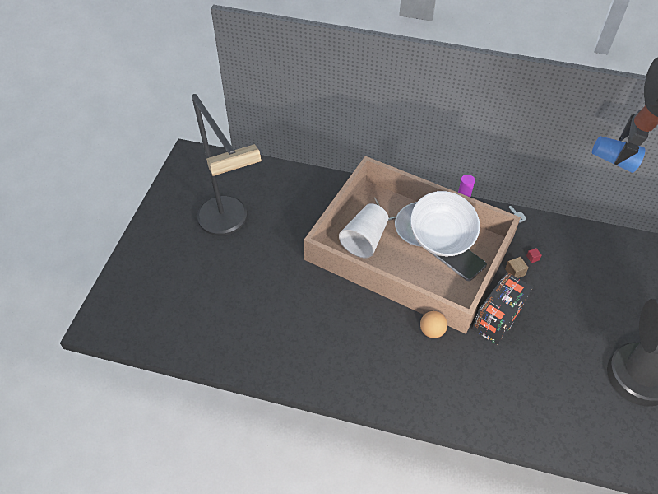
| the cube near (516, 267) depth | 148 cm |
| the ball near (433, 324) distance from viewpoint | 137 cm |
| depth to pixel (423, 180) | 158 cm |
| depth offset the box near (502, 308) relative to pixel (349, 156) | -78 cm |
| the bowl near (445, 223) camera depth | 152 cm |
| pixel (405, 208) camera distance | 158 cm |
